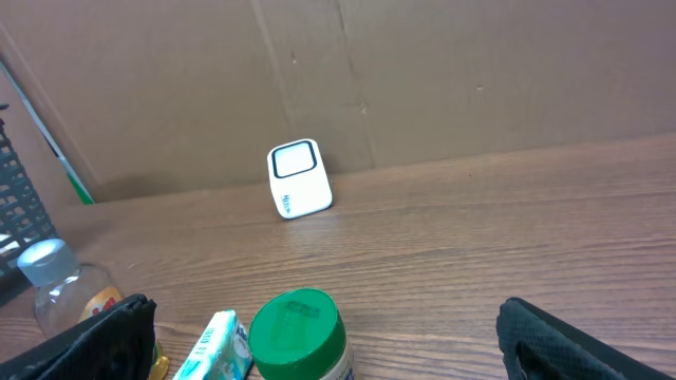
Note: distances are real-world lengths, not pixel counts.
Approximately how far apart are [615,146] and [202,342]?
23.78 inches

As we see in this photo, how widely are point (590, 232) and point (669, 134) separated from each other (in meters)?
0.28

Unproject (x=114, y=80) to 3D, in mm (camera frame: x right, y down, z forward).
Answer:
(-477, -234, 734)

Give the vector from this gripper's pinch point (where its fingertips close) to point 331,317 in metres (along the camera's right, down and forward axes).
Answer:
(-0.002, 0.052, 0.136)

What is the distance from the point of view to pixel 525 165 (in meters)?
0.52

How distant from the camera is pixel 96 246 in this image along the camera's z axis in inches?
25.84

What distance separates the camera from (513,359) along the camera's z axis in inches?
3.43

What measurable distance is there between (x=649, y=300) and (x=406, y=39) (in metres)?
0.44

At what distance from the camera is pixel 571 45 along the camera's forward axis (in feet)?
1.58

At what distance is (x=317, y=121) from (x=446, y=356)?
469mm

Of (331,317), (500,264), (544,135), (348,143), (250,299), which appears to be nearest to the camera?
(331,317)

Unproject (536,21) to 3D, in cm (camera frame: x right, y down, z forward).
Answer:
(28.4, -23.6, 47.9)

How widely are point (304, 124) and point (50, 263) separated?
0.46 metres

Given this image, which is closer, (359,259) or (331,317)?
(331,317)

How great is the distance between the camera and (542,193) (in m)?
0.44

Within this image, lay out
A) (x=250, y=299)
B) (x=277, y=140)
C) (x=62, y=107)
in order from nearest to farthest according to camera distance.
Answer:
(x=250, y=299) < (x=277, y=140) < (x=62, y=107)

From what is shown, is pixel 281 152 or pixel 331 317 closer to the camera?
pixel 331 317

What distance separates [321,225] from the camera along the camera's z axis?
51.3 centimetres

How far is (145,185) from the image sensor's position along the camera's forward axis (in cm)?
86.8

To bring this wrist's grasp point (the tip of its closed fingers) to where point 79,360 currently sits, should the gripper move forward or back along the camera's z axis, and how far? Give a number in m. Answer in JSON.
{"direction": "back", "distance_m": 0.027}

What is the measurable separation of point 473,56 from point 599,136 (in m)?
0.23

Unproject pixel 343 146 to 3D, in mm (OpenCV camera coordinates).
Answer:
(17, -81, 655)

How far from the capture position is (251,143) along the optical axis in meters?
0.71

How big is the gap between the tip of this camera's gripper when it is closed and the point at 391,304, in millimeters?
264

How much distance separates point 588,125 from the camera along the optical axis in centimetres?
52.4

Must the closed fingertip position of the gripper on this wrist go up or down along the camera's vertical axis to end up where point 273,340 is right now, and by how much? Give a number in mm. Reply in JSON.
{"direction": "down", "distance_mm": 66}

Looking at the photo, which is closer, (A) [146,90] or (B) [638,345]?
(B) [638,345]
